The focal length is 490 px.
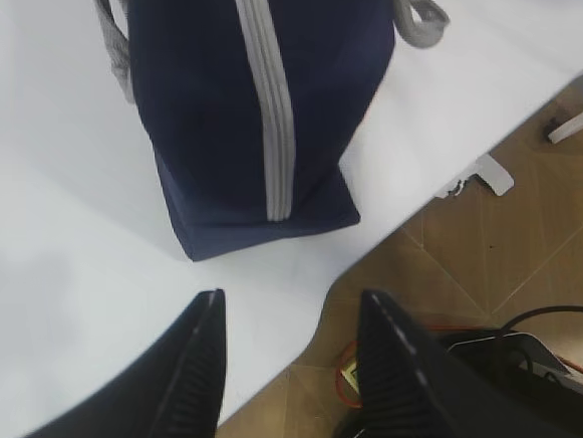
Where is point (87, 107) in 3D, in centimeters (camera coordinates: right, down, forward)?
(-18.1, -9.9, 43.5)

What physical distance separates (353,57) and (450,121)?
0.242 metres

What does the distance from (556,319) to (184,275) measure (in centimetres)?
100.2

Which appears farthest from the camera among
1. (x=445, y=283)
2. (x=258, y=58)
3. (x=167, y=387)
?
(x=445, y=283)

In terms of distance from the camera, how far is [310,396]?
3.454ft

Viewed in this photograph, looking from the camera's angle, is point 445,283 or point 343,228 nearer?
point 343,228

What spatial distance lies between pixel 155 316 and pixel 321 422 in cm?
76.0

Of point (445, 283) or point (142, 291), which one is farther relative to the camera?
point (445, 283)

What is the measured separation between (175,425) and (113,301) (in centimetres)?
33.0

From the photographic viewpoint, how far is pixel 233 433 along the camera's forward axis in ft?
3.374

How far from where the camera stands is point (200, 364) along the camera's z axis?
9.0 centimetres

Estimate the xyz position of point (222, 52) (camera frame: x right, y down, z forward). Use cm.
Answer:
(-2.9, -7.0, 20.6)

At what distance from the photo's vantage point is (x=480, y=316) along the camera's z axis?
111.0 cm

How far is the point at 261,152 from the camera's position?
231 mm

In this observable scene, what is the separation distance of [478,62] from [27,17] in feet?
1.410

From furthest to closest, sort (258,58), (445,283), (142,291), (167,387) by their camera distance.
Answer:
(445,283) → (142,291) → (258,58) → (167,387)

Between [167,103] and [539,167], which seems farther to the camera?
[539,167]

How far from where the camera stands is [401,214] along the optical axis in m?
0.403

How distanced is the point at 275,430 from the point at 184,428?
3.383 ft

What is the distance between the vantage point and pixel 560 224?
118.6 cm

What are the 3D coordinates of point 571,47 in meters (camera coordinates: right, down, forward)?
(0.259, -0.159, 0.460)

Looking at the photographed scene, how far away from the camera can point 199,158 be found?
229mm

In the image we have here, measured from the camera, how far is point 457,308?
43.94 inches
